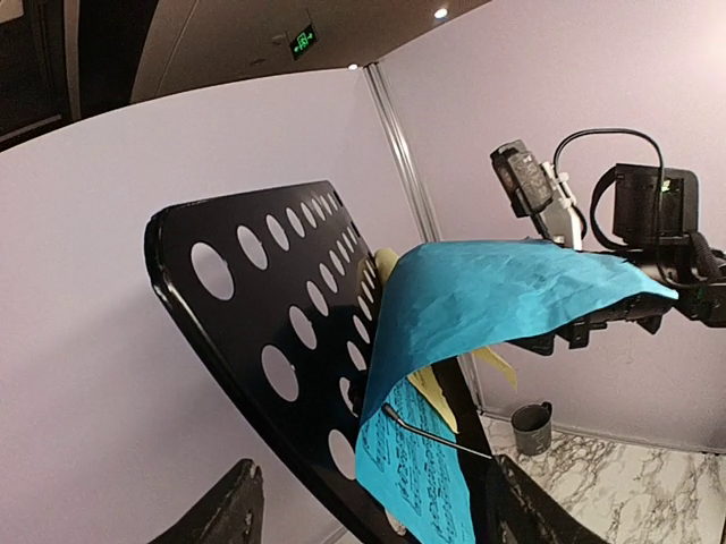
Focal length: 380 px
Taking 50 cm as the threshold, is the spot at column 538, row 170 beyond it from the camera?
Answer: No
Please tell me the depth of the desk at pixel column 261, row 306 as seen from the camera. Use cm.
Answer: The distance between the camera and the desk at pixel column 261, row 306 comes out to 14.4 cm.
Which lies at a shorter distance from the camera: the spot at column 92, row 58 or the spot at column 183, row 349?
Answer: Between the spot at column 183, row 349 and the spot at column 92, row 58, the nearer to the camera turns out to be the spot at column 183, row 349.
